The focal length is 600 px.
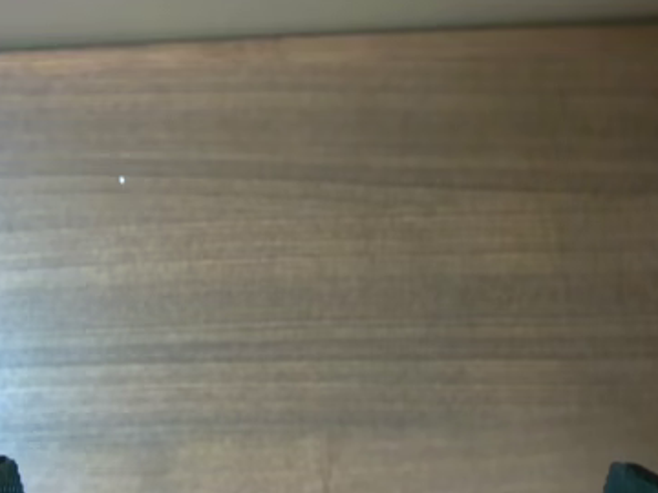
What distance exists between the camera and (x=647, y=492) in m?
0.082

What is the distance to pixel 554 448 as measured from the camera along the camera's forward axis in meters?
0.382

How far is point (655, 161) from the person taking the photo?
0.447 m

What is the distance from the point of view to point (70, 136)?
0.422 metres

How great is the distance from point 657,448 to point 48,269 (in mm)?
421

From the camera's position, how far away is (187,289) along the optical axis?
15.59 inches

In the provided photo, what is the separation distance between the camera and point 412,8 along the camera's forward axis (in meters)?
0.445

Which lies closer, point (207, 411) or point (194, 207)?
point (207, 411)

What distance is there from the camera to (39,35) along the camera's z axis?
43.1 centimetres

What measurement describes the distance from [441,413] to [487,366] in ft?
0.147

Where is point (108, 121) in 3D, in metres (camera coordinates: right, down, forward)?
(-0.159, -0.090, 0.427)

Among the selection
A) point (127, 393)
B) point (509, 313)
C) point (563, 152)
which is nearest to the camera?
point (127, 393)

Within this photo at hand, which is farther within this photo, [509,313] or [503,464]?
[509,313]

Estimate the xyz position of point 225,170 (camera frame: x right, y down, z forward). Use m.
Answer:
(-0.073, -0.053, 0.422)

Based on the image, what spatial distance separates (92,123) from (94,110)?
0.010 meters

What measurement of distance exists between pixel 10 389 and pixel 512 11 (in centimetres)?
44.7

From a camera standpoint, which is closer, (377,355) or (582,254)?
(377,355)

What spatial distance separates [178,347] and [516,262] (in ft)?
0.783

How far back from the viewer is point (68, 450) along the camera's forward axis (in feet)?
1.187

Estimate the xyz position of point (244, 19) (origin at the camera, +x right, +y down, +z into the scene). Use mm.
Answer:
(-62, -166, 437)

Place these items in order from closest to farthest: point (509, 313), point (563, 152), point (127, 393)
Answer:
point (127, 393) → point (509, 313) → point (563, 152)

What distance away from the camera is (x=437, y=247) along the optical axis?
16.40 inches
